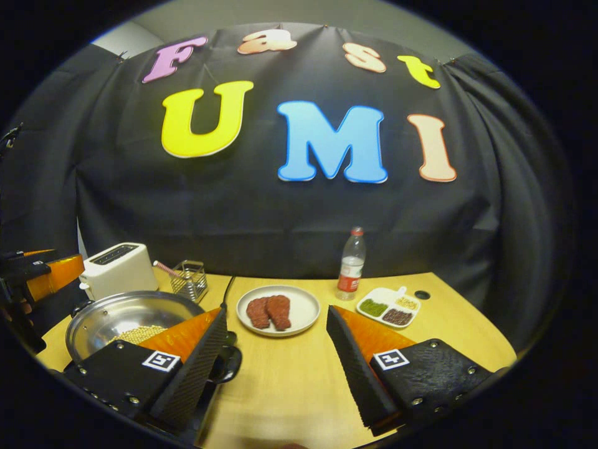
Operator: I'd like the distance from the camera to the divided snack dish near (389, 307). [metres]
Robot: ~0.453 m
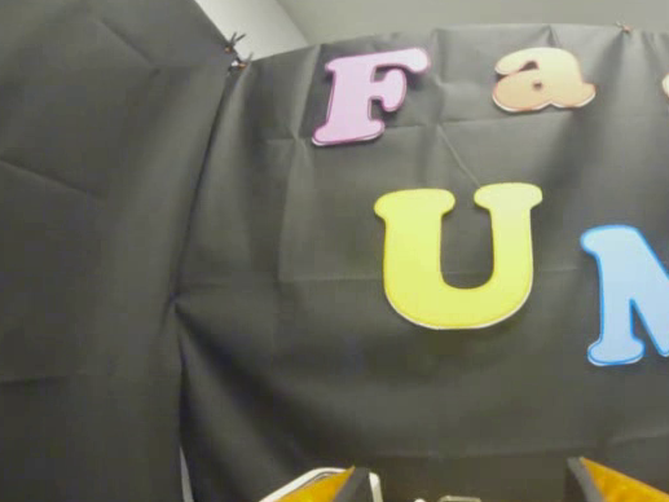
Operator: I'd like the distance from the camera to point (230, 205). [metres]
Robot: ~1.049 m
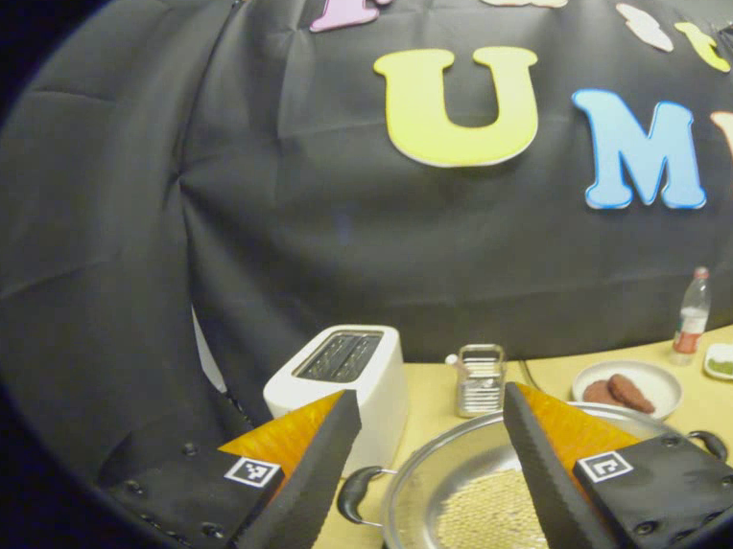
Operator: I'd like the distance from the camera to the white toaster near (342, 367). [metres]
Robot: ~0.384 m
